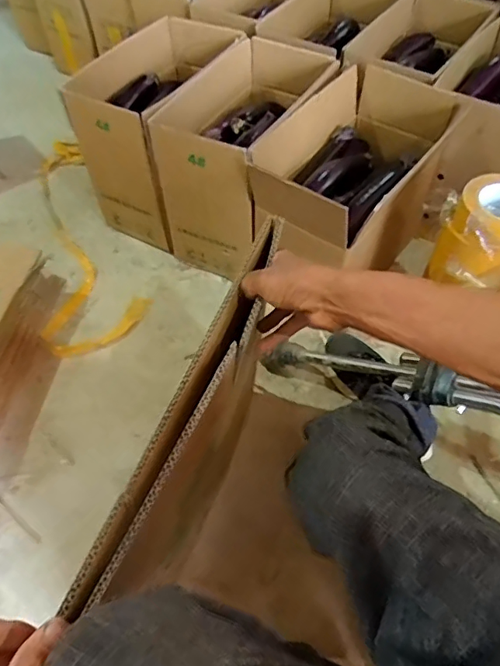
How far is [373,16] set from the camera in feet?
4.331

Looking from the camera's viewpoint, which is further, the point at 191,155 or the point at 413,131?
the point at 413,131

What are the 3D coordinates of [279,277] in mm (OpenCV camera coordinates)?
(28, -52, 482)

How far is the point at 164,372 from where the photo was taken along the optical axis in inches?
38.25

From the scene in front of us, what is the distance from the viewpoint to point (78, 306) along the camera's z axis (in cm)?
108.4

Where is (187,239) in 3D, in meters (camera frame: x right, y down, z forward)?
(-0.130, -0.194, 1.074)

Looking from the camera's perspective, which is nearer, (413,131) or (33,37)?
(413,131)

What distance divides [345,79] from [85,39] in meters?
0.916

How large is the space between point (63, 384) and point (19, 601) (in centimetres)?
37.2

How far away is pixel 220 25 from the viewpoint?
112.7 cm

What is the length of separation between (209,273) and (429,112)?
537mm

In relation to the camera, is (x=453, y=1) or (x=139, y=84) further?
(x=453, y=1)

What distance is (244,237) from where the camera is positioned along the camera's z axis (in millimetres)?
1009

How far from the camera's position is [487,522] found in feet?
1.414

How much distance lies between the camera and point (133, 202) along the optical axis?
108.9cm

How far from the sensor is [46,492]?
33.32 inches

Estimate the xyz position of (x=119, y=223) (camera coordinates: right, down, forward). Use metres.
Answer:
(-0.293, -0.246, 1.158)

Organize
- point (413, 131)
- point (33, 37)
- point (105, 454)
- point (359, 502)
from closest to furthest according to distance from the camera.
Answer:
1. point (359, 502)
2. point (105, 454)
3. point (413, 131)
4. point (33, 37)

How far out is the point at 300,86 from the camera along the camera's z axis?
1.123m

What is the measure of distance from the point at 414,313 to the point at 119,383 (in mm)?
668

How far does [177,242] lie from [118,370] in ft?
0.998

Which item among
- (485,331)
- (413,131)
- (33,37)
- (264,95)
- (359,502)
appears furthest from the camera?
(33,37)

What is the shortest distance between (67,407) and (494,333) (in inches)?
30.26
